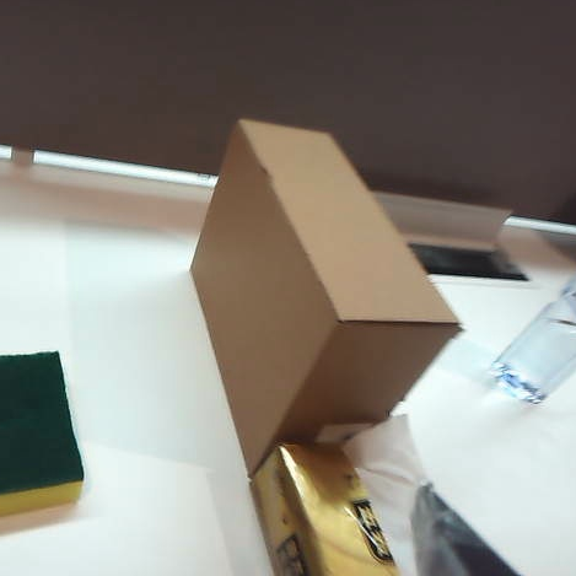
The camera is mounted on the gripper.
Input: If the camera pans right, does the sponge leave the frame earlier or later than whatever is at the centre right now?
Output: earlier
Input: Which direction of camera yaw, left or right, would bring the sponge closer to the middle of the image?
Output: left
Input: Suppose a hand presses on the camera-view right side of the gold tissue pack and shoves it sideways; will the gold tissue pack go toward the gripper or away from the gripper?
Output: toward the gripper
